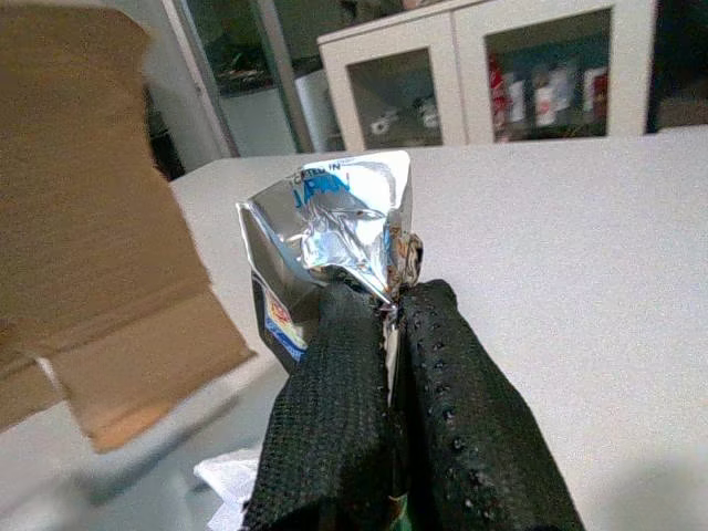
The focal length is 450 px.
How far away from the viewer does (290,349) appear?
114mm

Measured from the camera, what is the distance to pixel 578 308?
27.8 centimetres

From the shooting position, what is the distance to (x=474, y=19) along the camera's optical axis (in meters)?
0.865

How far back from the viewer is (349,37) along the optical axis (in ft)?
3.291

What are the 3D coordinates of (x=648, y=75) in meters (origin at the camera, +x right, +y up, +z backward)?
(0.526, 0.331, -0.790)

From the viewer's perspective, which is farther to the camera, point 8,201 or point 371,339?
point 8,201

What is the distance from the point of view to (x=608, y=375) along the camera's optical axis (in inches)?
9.05

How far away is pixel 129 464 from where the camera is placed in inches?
10.39

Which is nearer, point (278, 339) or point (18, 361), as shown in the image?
point (278, 339)

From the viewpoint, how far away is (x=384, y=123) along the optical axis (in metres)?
1.118

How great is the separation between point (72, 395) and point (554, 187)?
1.394ft

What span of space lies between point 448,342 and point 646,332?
0.760 feet

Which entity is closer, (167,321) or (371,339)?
(371,339)

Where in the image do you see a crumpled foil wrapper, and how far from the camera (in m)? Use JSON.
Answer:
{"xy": [333, 237], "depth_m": 0.107}

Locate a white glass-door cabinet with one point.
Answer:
[476, 83]

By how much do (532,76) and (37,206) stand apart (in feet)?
3.020

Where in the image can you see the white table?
[575,254]

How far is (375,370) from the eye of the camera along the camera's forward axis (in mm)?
66

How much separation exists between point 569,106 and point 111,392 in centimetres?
94.2

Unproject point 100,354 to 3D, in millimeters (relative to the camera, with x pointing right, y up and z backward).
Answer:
(-142, -52, -244)
